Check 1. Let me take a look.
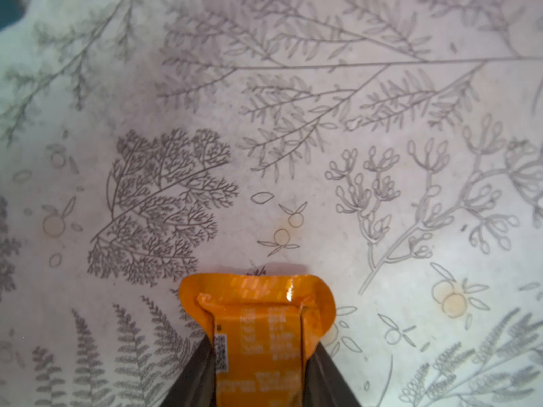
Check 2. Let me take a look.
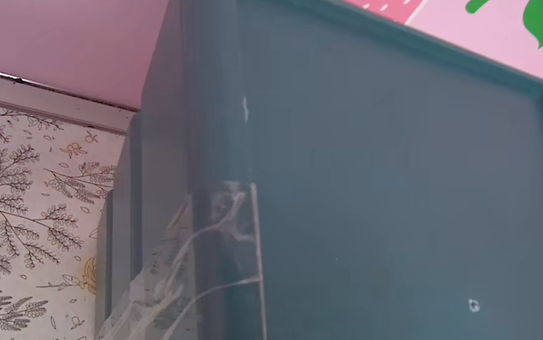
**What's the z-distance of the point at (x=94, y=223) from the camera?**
295 millimeters

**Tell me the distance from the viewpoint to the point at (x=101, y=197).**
306 millimeters

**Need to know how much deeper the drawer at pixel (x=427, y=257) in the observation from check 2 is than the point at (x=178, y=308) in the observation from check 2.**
37 millimeters

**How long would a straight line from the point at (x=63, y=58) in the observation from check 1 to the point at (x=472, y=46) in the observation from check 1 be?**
148 millimeters

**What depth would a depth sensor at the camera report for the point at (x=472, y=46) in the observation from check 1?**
87 millimeters

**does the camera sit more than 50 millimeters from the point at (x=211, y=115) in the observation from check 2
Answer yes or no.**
yes

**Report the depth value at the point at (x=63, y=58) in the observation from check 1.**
82 millimeters

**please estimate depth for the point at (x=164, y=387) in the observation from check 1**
90 millimeters

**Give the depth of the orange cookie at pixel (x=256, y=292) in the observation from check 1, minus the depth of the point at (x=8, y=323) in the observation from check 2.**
-158 millimeters

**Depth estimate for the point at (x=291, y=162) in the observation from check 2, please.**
128 millimeters

